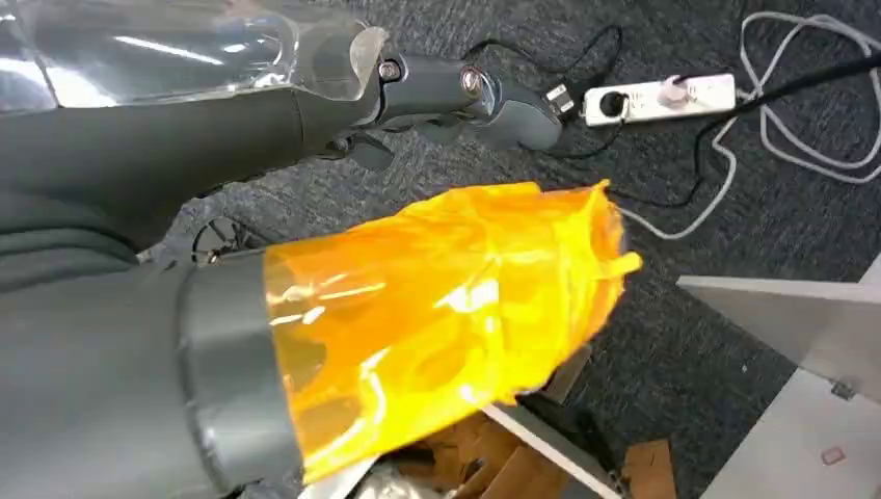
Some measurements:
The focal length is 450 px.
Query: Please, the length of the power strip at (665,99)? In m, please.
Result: Around 0.213m, longest side.
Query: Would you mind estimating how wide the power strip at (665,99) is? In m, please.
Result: Close to 0.052m.
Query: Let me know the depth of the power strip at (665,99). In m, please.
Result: I'd estimate 0.602m.
